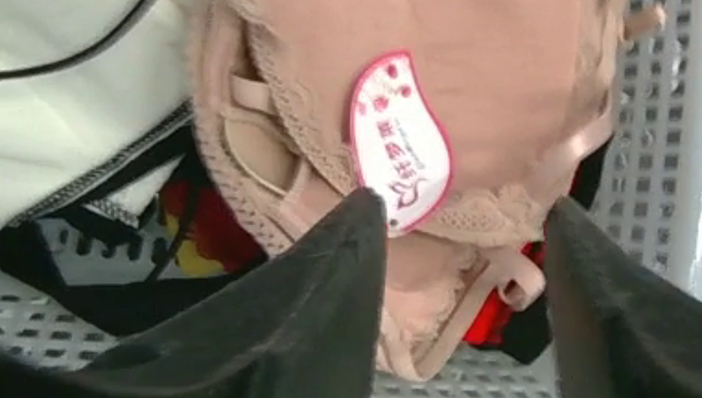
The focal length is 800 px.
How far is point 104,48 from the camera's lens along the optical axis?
253mm

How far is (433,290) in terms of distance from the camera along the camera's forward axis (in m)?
0.281

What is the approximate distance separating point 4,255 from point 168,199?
6.2cm

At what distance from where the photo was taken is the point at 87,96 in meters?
0.279

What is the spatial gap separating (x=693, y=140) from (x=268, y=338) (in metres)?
0.265

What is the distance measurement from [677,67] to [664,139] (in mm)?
31

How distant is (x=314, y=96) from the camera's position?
26.2 cm

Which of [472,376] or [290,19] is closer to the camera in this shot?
[290,19]

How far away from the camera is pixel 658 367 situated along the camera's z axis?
0.069 m

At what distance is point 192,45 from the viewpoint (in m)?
0.245

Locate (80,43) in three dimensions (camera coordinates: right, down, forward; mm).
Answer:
(-81, -48, 253)

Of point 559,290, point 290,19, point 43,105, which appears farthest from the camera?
point 43,105

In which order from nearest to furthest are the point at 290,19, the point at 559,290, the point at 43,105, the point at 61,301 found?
the point at 559,290, the point at 290,19, the point at 43,105, the point at 61,301

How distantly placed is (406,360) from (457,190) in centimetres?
6.1

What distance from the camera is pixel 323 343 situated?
100 millimetres

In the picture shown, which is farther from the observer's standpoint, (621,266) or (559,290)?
(559,290)

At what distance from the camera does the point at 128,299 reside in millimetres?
298

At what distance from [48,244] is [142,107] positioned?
0.283 ft

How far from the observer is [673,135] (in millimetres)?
311

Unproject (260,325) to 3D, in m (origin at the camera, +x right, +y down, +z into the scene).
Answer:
(-0.009, 0.013, 0.089)

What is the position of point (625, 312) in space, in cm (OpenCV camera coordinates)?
(3.0, 1.3, 8.6)

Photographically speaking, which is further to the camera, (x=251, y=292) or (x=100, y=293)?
(x=100, y=293)

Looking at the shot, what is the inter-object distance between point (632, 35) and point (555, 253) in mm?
228
